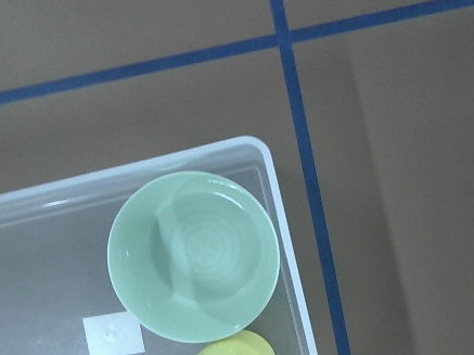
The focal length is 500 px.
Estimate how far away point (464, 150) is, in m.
0.373
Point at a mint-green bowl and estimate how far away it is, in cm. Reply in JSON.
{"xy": [194, 258], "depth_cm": 38.8}
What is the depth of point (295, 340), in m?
0.389
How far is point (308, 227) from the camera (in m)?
0.383
